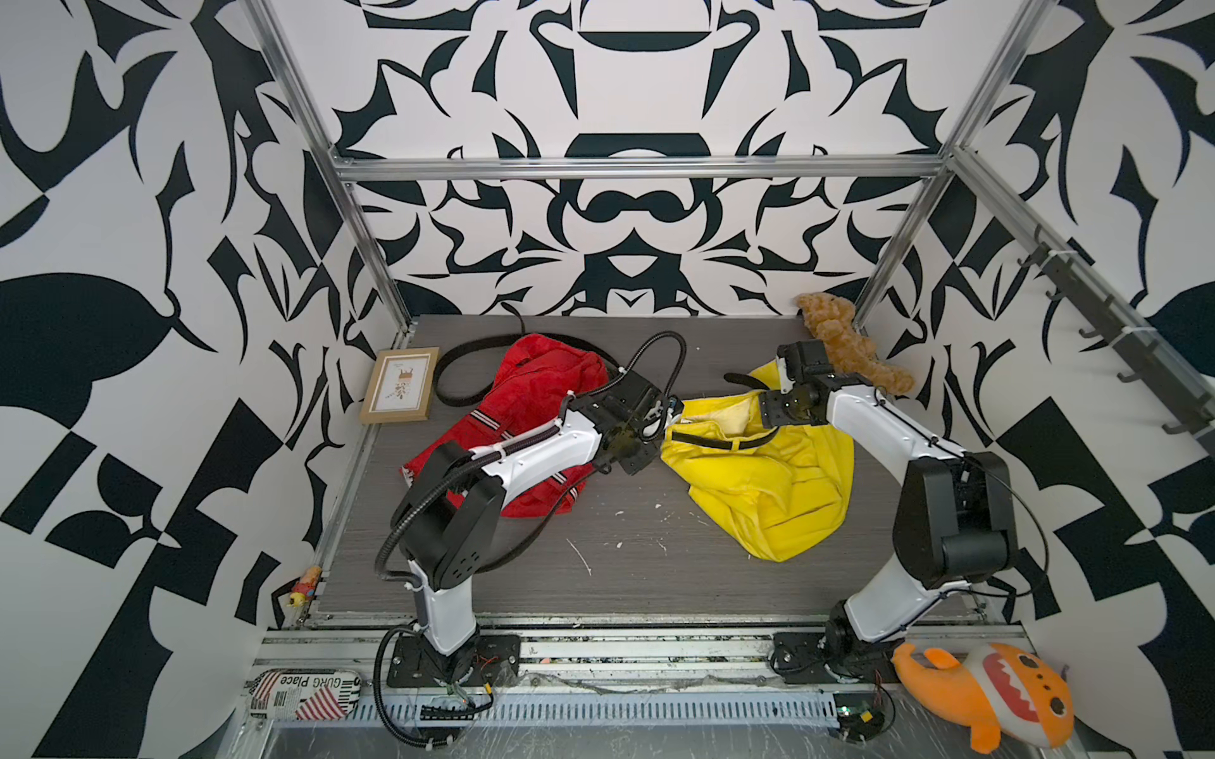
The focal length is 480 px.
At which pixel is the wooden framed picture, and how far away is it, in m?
(402, 384), 1.080 m
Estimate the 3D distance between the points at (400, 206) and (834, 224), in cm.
94.3
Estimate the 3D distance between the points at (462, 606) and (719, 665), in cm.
42.9
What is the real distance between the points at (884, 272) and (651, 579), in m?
0.88
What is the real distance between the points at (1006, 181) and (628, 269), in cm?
72.0
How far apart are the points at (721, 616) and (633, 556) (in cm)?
17.5
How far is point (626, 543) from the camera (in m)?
0.88
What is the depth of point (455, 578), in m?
0.48
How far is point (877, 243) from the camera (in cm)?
111.9
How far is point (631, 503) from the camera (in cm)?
92.2
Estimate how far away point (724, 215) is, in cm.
105.0
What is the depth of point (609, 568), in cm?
85.2
